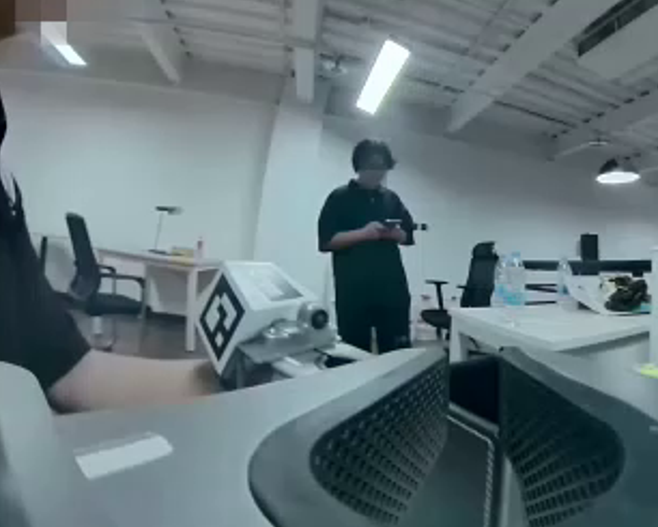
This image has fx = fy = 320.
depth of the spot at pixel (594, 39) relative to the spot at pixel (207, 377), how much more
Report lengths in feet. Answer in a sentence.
The spot at pixel (594, 39) is farther by 4.3 feet.
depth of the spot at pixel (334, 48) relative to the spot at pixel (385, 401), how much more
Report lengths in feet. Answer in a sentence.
The spot at pixel (334, 48) is farther by 10.0 feet.
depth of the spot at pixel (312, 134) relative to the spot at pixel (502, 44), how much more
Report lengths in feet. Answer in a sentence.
The spot at pixel (312, 134) is farther by 4.7 feet.
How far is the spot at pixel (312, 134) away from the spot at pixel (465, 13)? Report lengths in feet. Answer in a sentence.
I get 7.2 feet.
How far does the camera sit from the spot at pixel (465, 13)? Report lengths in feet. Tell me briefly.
7.0 feet from the camera.
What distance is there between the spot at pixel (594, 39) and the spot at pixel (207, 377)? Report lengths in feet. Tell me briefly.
Approximately 10.6 feet.
